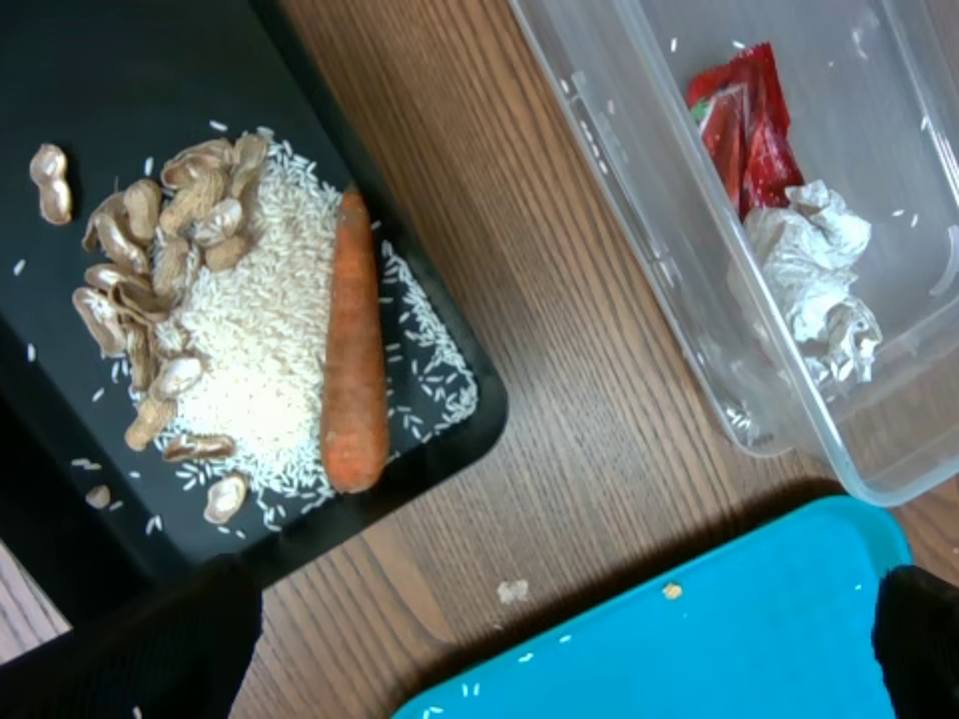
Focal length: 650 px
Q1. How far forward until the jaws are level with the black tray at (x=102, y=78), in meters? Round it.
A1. 0.21

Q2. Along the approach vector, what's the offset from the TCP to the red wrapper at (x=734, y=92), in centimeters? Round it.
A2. 24

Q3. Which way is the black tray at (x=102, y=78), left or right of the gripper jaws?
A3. left

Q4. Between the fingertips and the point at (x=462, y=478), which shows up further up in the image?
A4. The point at (x=462, y=478)

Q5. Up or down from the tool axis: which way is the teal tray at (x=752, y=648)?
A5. down

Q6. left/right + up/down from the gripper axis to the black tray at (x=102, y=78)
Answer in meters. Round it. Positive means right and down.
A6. (-0.19, -0.06)

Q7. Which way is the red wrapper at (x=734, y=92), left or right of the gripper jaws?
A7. right

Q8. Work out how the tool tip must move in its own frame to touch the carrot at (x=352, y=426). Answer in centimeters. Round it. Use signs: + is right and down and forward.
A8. (-9, 7, 15)

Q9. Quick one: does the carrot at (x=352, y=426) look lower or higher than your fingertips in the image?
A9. Higher

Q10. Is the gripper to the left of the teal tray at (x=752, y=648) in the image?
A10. Yes

